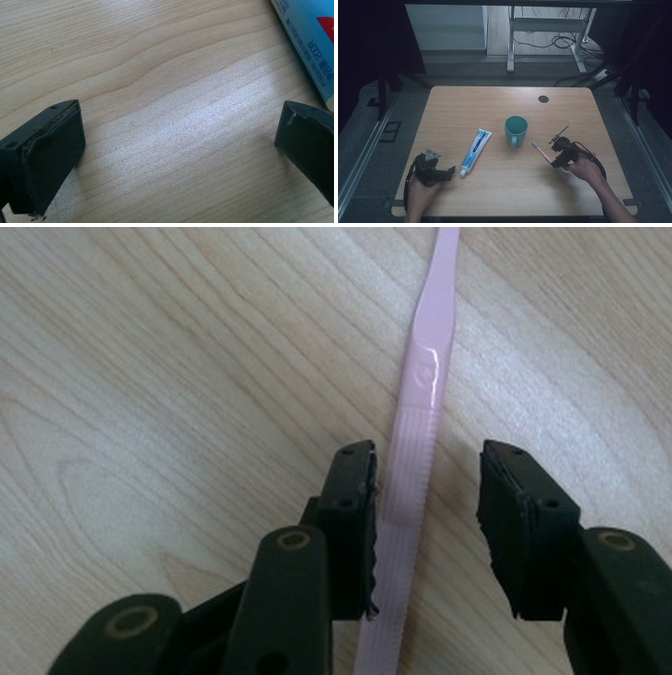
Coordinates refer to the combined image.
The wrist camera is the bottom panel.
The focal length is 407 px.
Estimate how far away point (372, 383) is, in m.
0.122
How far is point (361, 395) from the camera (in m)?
0.122
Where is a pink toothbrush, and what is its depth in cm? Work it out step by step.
Pixel: (415, 427)
Edge pixels: (391, 448), (431, 455)
Size in pixels = √((431 − 391)² + (455 − 448)²) = 41 px
Real size ≈ 1.2 cm
Distance = focal length × real size / size in pixels = 407 × 1.2 / 41 = 11.9 cm
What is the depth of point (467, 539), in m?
0.124
